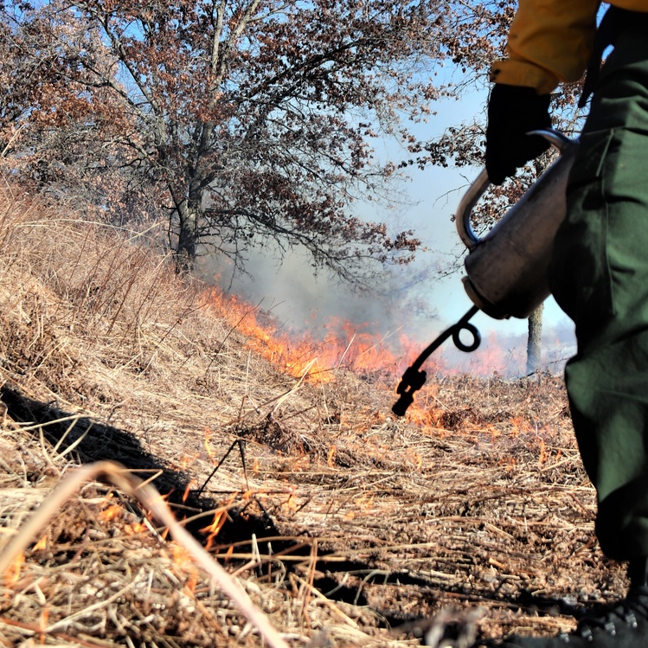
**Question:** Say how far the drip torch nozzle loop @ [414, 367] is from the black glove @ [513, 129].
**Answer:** 0.40 m

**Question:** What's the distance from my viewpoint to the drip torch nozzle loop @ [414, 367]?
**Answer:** 1.69 m

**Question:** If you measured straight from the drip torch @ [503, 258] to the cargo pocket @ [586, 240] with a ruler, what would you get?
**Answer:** 0.31 m

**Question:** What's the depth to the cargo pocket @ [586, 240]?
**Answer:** 1.35 m

